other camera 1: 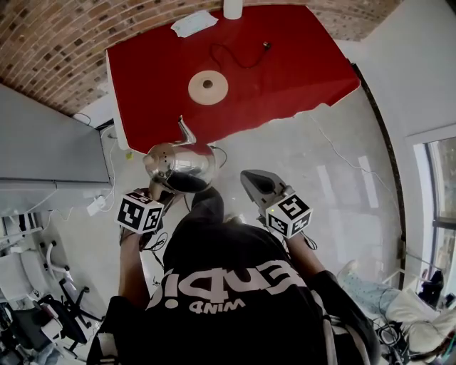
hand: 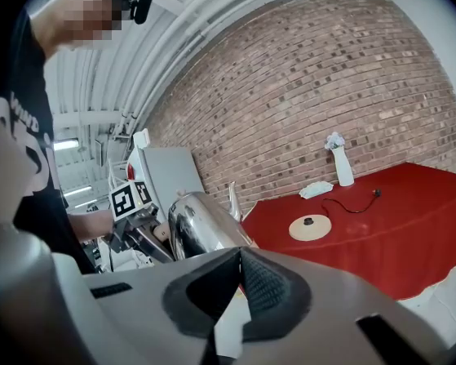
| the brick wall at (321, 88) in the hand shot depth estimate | 587 mm. |
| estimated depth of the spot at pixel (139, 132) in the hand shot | 1031 mm. |
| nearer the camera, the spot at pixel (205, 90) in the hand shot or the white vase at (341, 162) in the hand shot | The white vase at (341, 162) in the hand shot. |
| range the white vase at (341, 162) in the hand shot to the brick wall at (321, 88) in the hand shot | 528 mm. |
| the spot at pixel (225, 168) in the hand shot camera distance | 1176 mm. |
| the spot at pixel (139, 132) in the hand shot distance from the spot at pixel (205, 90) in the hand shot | 774 mm. |
